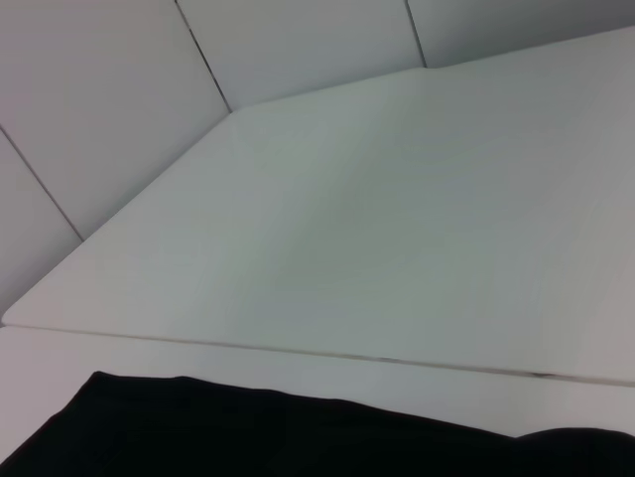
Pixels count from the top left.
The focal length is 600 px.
(1) Quick one: depth of point x=348, y=74 in centimeters? Tell me briefly.
Solution: 104.9 cm or so.
(2) Do you think point x=133, y=224 or point x=184, y=42 is closer to the camera? Tell me briefly.
Solution: Point x=133, y=224 is closer to the camera.
(3) Taking 200 cm as the threshold, is point x=51, y=152 beyond it from the camera? Write 1 for yes and 0 for no.
Solution: 0
